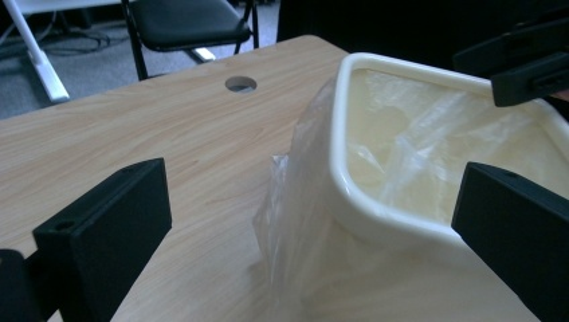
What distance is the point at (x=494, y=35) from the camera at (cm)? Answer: About 100.0cm
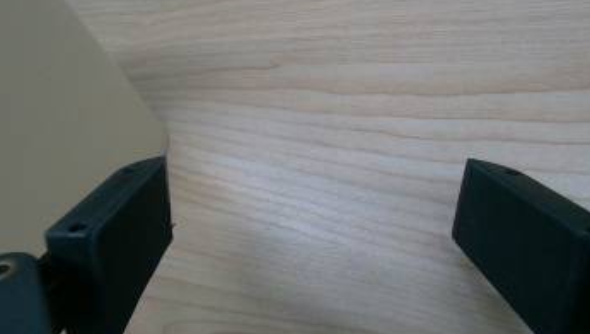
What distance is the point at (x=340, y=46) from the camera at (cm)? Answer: About 18.2cm
